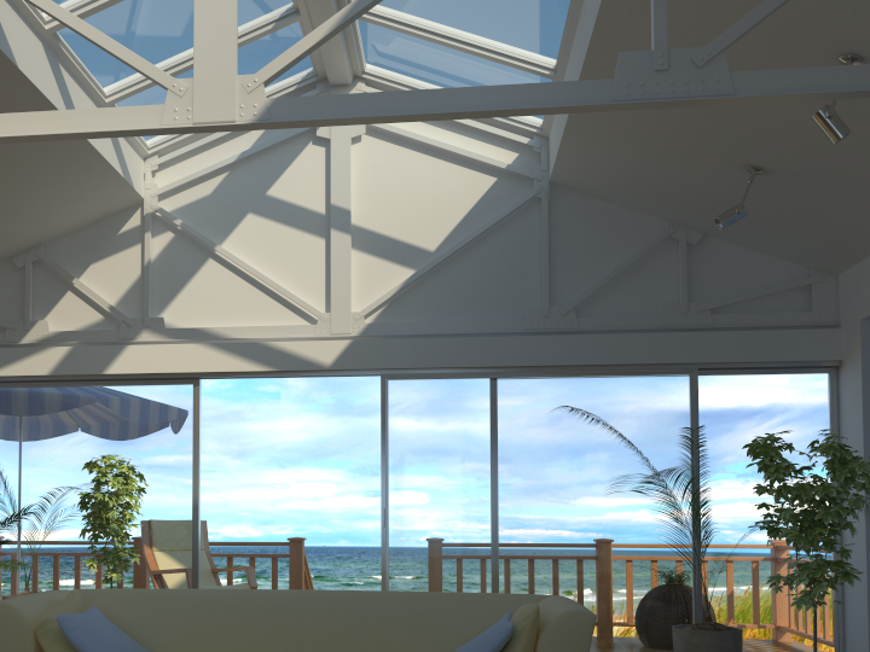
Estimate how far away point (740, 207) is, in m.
5.755
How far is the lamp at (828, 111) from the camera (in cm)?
442.2
